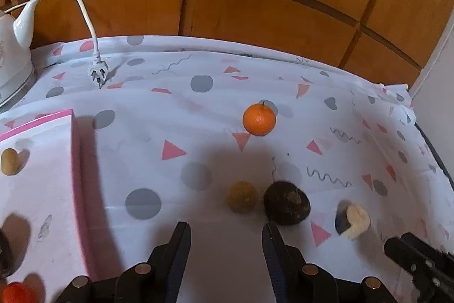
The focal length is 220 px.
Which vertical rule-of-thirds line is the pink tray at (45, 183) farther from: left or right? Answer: right
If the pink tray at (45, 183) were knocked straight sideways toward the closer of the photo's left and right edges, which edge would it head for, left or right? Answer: left
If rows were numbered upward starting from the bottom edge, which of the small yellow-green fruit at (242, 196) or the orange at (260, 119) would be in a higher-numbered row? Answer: the orange
